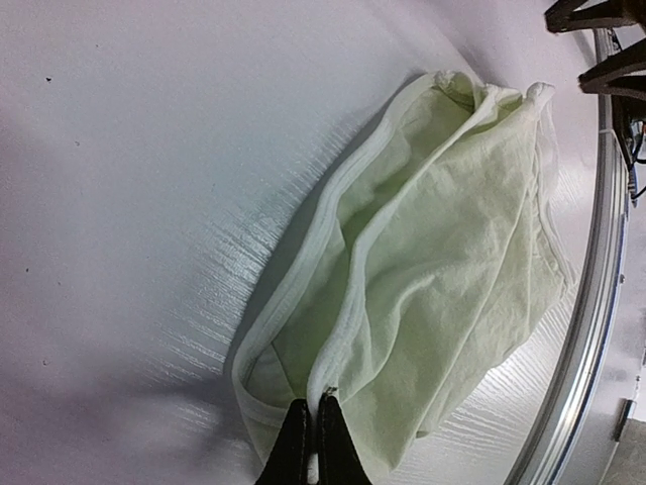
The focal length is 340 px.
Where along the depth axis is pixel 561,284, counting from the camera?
The depth is 20.1 cm.
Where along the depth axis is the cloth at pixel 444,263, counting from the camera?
The depth is 12.2 cm.
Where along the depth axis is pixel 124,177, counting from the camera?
The depth is 9.0 cm.
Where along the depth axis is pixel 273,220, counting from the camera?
The depth is 11.2 cm.
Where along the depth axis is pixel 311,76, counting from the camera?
The depth is 12.0 cm.
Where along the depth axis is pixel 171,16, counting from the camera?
The depth is 9.5 cm.
